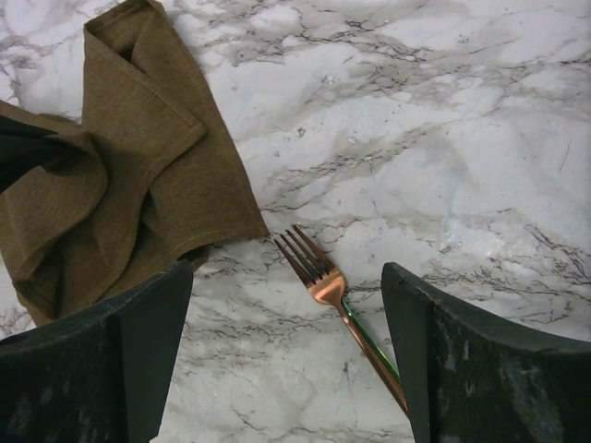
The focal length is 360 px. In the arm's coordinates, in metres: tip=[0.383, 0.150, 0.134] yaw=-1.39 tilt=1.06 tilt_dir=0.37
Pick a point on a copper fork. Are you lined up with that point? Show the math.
Copper fork: at (319, 274)
Spot straight below the gripper: (344, 275)
Offset right in the picture ≈ -0.018 m
Offset up in the picture ≈ 0.001 m
Picture right, in the arm's axes = (cos(yaw), sin(yaw)) = (cos(-1.39), sin(-1.39)) = (0.180, -0.984)
Picture up, in the arm's axes = (-sin(yaw), cos(yaw)) = (0.984, 0.180)
Move = offset right × picture right + offset up × picture up = -0.018 × (0.180, -0.984) + 0.001 × (0.984, 0.180) = (-0.002, 0.018) m
Target = tip + move = (0.383, 0.150) + (-0.002, 0.018) = (0.381, 0.168) m
Length of the move = √((-0.002)² + 0.018²) = 0.018 m
Lined up (within 0.02 m)? 0.018 < 0.02, so yes
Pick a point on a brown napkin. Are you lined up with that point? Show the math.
Brown napkin: at (152, 186)
Spot straight below the gripper: (344, 275)
Offset right in the picture ≈ -0.138 m
Offset up in the picture ≈ 0.069 m
Picture right, in the arm's axes = (cos(yaw), sin(yaw)) = (cos(-1.39), sin(-1.39)) = (0.180, -0.984)
Picture up, in the arm's axes = (-sin(yaw), cos(yaw)) = (0.984, 0.180)
Move = offset right × picture right + offset up × picture up = -0.138 × (0.180, -0.984) + 0.069 × (0.984, 0.180) = (0.043, 0.148) m
Target = tip + move = (0.383, 0.150) + (0.043, 0.148) = (0.426, 0.298) m
Length of the move = √(0.043² + 0.148²) = 0.154 m
Lined up (within 0.02 m)? 0.154 ≥ 0.02, so no
